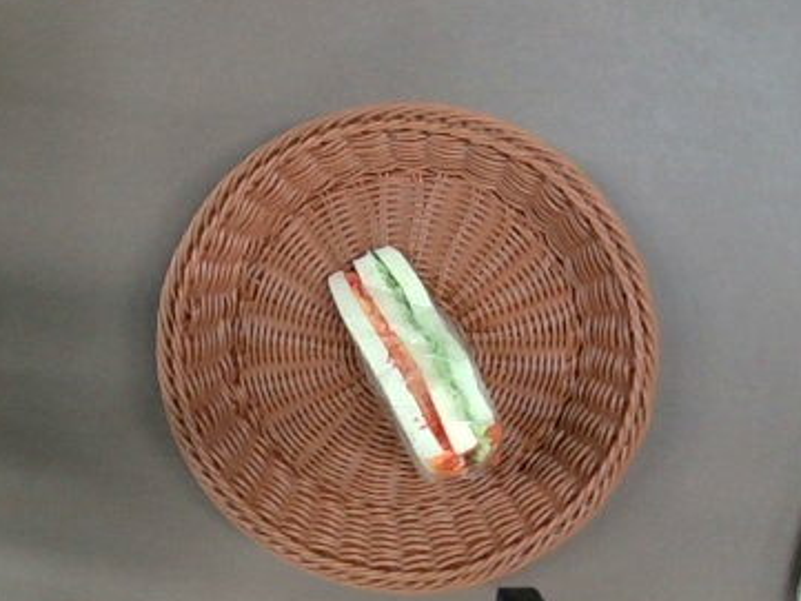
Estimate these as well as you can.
Input: Comparing the sandwich with the basket near <258, 442>, is it an error to call the sandwich the larger one?
Output: yes
Input: If the robot turns its camera a little to the right, does the basket near <258, 442> move toward the middle of the view?
Output: no
Input: Is it a mistake to try to cover the basket near <258, 442> with a cloth cut exactly to the outline of the sandwich?
Output: yes
